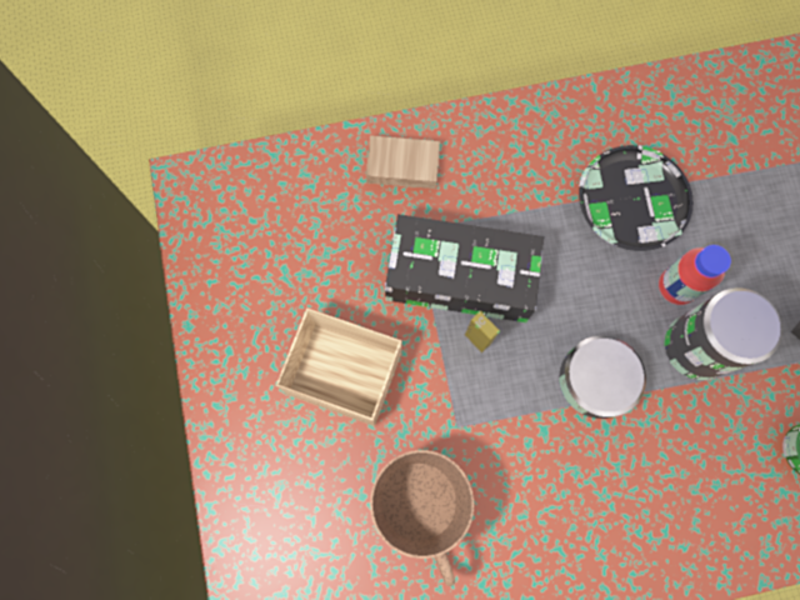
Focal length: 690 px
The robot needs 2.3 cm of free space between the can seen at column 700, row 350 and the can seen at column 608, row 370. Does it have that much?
yes
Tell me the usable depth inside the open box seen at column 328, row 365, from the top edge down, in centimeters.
6.7 cm
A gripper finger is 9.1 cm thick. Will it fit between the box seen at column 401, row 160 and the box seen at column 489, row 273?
no
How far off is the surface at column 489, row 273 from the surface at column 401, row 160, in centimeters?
17.8 cm
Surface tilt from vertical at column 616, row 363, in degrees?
90°
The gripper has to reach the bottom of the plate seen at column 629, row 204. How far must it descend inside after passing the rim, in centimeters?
1.1 cm
